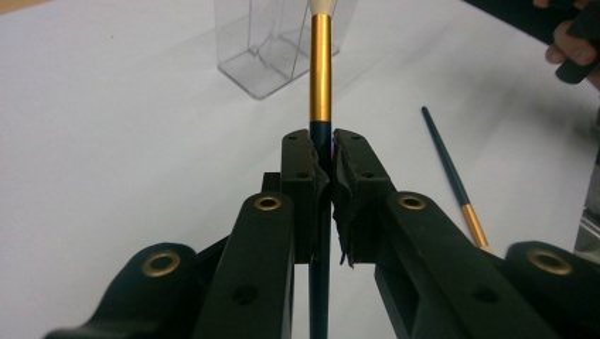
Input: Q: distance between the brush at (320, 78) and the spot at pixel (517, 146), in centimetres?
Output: 29.3 centimetres
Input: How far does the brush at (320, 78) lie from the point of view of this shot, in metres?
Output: 0.096 metres
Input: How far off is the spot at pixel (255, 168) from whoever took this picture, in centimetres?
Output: 23.6 centimetres
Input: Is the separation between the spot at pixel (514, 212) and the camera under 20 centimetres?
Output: Nope
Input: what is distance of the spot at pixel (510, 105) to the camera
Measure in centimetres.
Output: 33.4 centimetres
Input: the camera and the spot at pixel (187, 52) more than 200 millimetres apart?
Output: Yep
